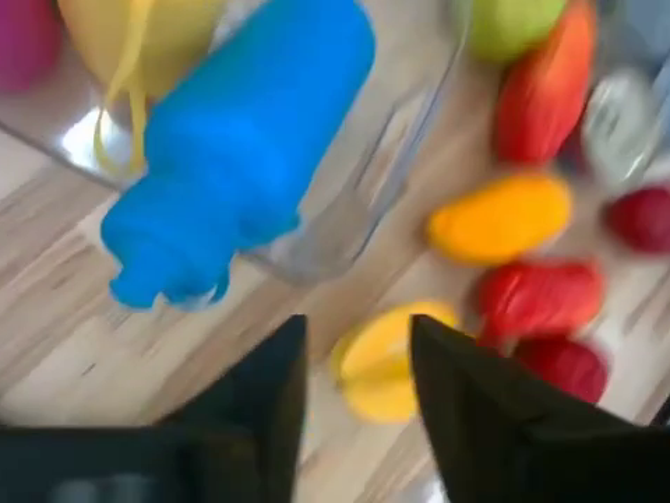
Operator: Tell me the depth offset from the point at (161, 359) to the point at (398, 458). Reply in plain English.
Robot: It's 75 mm farther away.
